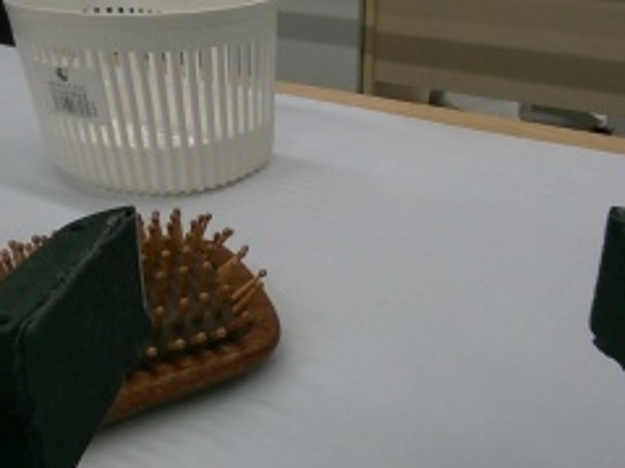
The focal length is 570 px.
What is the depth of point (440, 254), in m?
0.267
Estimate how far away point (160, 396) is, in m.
0.179
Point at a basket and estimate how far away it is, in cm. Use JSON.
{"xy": [145, 84], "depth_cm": 28.4}
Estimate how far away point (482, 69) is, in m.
1.420
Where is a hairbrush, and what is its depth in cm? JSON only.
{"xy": [184, 320], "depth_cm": 18.7}
